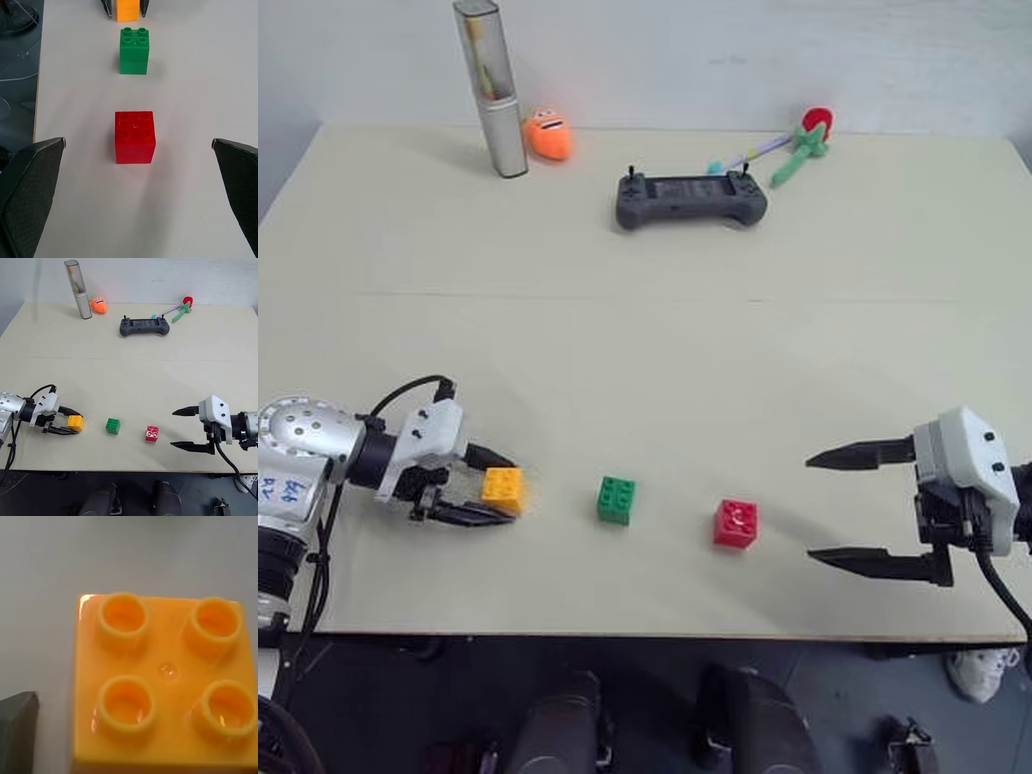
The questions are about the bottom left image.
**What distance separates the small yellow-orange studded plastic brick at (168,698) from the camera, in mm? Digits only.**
75

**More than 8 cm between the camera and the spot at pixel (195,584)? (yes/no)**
Yes.

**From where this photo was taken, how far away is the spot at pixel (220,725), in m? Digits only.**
0.067

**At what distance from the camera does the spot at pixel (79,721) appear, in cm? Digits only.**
7.0

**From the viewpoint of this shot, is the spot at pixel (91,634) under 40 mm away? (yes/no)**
No.

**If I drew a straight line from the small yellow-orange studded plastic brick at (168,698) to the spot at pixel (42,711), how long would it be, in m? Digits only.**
0.036

